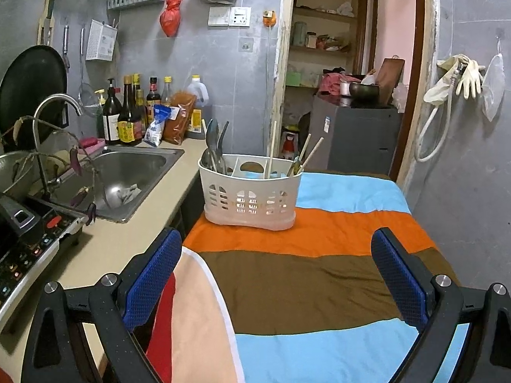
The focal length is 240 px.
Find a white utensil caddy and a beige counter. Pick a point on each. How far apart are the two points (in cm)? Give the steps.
White utensil caddy: pixel (251, 191), depth ≈ 40.8 cm
Beige counter: pixel (133, 234), depth ≈ 38.2 cm
Offset across the image ≈ 24.7 cm
Depth offset = 40.8 − 38.2 = 2.6 cm
Distance = √(offset across the image² + depth offset²) = √(24.7² + 2.6²) = 24.8 cm
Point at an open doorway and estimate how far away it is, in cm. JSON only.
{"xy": [354, 50], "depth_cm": 203.4}
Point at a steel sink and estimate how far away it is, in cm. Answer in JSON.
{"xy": [126, 181], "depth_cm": 77.1}
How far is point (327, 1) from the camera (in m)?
1.911
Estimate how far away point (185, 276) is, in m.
0.324
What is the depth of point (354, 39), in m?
1.989
